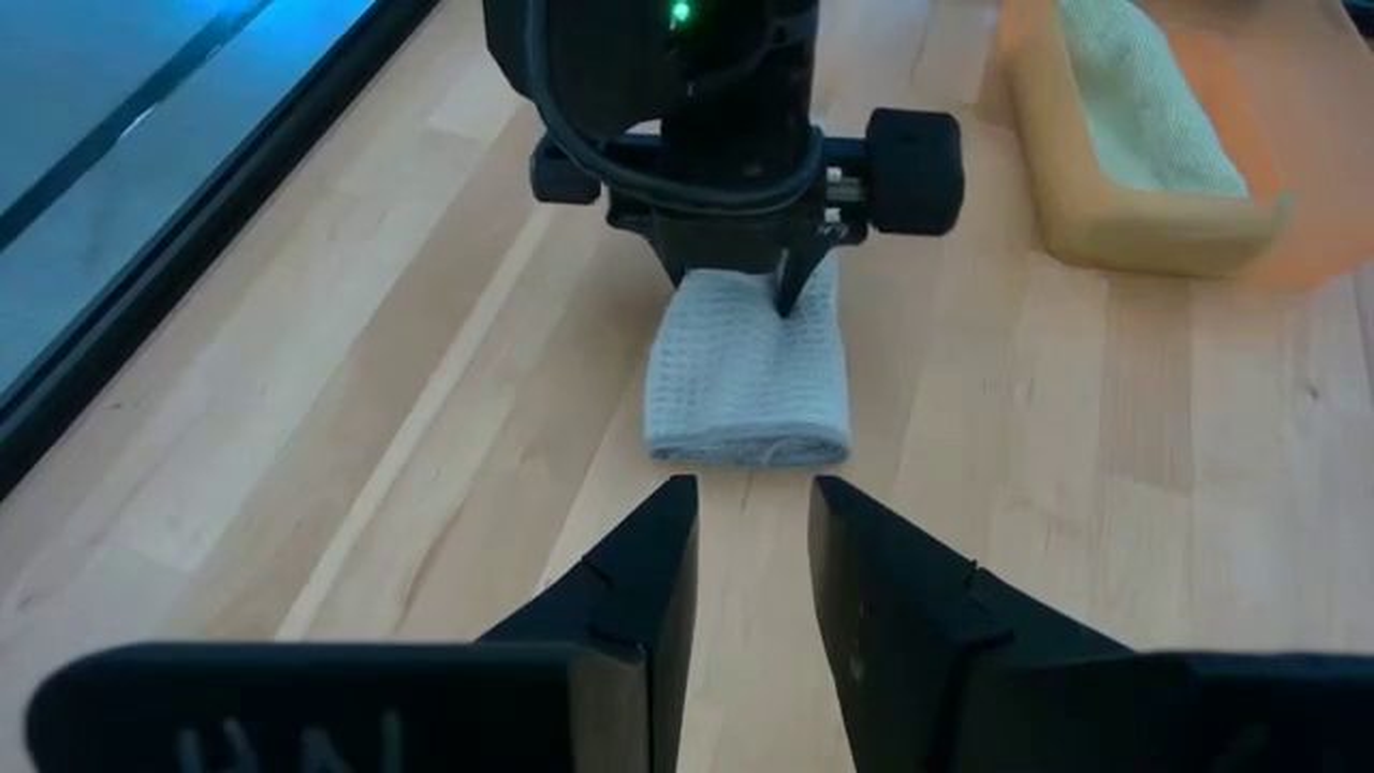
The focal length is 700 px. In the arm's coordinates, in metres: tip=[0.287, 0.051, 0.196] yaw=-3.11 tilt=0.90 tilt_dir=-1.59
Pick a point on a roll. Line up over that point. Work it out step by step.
Roll: at (750, 387)
Where the gripper would land: (691, 699)
Gap right in the picture ≈ 0.027 m
Gap up in the picture ≈ 0.137 m
Picture right, in the arm's axes = (cos(yaw), sin(yaw)) = (cos(-3.11), sin(-3.11)) = (-1.000, -0.032)
Picture up, in the arm's axes = (-sin(yaw), cos(yaw)) = (0.032, -1.000)
Move = gap right * picture right + gap up * picture up = 0.027 * (-1.000, -0.032) + 0.137 * (0.032, -1.000) = (-0.023, -0.138) m
Goal = tip + move = (0.287, 0.051) + (-0.023, -0.138) = (0.264, -0.087) m
Length of the move = sqrt((-0.023)^2 + (-0.138)^2) = 0.140 m
Already lined up (within 0.02 m)? 0.140 >= 0.02, so no
